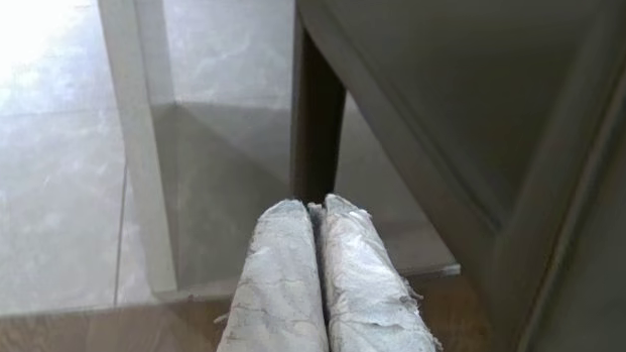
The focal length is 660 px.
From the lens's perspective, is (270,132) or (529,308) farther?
(270,132)

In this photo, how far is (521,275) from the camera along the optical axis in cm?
25.3

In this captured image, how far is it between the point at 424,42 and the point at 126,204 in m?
0.870

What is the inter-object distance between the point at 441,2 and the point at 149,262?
643 mm

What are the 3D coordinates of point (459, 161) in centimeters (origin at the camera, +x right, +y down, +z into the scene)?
(7.0, -0.6, 33.0)

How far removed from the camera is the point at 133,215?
1.159 metres

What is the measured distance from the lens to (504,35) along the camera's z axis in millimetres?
435

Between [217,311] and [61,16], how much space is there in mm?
1187

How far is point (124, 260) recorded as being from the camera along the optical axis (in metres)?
1.066

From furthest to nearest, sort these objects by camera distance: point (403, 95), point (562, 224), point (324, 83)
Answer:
1. point (324, 83)
2. point (403, 95)
3. point (562, 224)

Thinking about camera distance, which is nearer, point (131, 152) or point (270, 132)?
point (131, 152)

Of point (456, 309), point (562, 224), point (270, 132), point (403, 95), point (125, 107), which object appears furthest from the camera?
point (270, 132)

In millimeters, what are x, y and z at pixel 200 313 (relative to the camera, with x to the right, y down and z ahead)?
(-175, 210, 985)

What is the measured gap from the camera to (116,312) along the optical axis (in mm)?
976

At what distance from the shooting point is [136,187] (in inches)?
34.51

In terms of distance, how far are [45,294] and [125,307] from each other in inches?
5.25

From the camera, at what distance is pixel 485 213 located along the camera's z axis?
29.3cm

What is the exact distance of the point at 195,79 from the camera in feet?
5.172

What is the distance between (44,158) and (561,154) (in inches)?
48.64

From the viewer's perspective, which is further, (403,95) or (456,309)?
(456,309)

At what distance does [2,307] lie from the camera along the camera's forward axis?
3.180ft

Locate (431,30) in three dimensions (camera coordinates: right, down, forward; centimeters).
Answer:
(7.4, -9.2, 44.3)

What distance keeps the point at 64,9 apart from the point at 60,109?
0.553 metres
